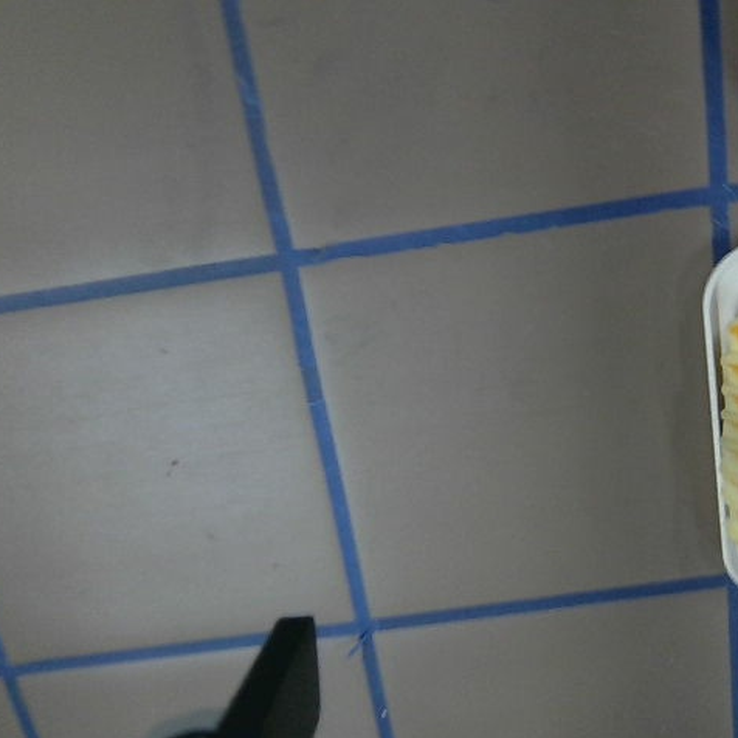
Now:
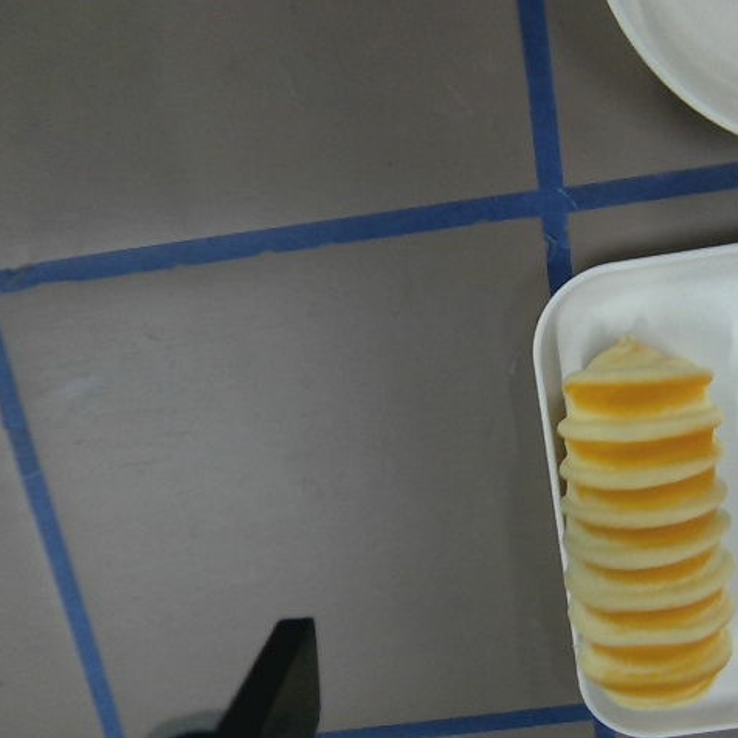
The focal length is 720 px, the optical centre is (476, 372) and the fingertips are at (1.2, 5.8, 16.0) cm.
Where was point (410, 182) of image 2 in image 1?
[615, 181]
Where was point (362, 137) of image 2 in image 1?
[582, 149]
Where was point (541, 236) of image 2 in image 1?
[709, 220]
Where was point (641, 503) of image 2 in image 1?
out of view
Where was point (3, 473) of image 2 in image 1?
[295, 402]
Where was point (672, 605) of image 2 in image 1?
out of view
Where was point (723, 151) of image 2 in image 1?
out of view
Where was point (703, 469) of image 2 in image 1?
out of view
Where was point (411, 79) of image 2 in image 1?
[622, 107]
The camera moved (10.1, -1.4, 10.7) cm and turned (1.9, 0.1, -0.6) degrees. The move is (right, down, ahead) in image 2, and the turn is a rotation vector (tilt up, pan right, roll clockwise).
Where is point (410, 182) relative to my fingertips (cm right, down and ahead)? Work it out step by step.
In image 1: (615, 181)
Lens distortion: small
Without the rotation = (615, 181) rotated by (-1.9, -0.1, 0.6) degrees = (614, 208)
Shift in x = 614 - 410 = 204 px
Pixels from centre = 614 - 476 = 138 px
Depth = (focal length * move right - pixels from centre * move ahead) / shift = (720 * 10.1 - 138 * 10.7) / 204 = (7272 - 1476.6) / 204 = 5795.4 / 204 = 28.4 cm
Right of the camera = (x - centre x) * depth / focal length = (410 - 476) * 28.4 / 720 = -2.6 cm
Down from the camera = (y - centre y) * depth / focal length = (182 - 372) * 28.4 / 720 = -7.5 cm
From the fingertips = (right, down, depth) - fingertips = (-2.6, -7.5, 28.4) - (1.2, 5.8, 16.0) = (-3.8, -13.3, 12.4) cm
Would the fingertips close on that exact spot? no
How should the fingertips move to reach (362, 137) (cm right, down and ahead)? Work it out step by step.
In image 1: (582, 149)
Lens distortion: small
Without the rotation = (582, 149) rotated by (-1.9, -0.1, 0.6) degrees = (582, 176)
Shift in x = 582 - 362 = 220 px
Pixels from centre = 582 - 476 = 106 px
Depth = (focal length * move right - pixels from centre * move ahead) / shift = (720 * 10.1 - 106 * 10.7) / 220 = (7272 - 1134.2) / 220 = 6137.8 / 220 = 27.9 cm
Right of the camera = (x - centre x) * depth / focal length = (362 - 476) * 27.9 / 720 = -4.4 cm
Down from the camera = (y - centre y) * depth / focal length = (137 - 372) * 27.9 / 720 = -9.1 cm
From the fingertips = (right, down, depth) - fingertips = (-4.4, -9.1, 27.9) - (1.2, 5.8, 16.0) = (-5.6, -14.9, 11.9) cm
Would the fingertips close on that exact spot? no
